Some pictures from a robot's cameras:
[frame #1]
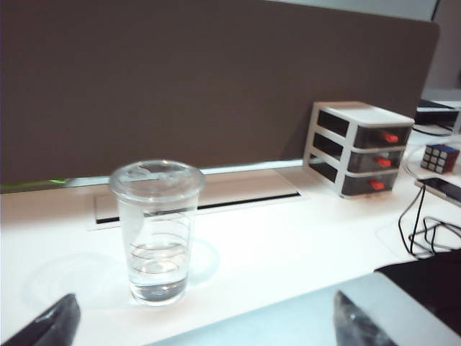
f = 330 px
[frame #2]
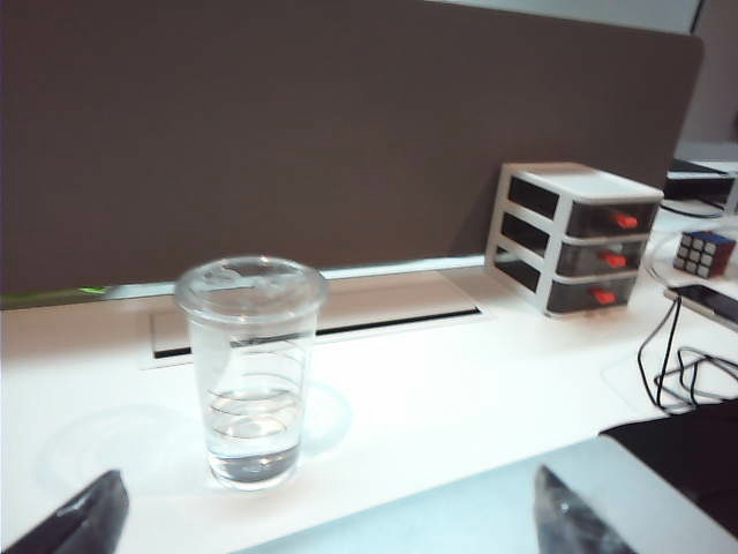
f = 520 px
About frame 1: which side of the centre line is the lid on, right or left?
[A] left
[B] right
[A] left
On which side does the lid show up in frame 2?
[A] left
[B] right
[A] left
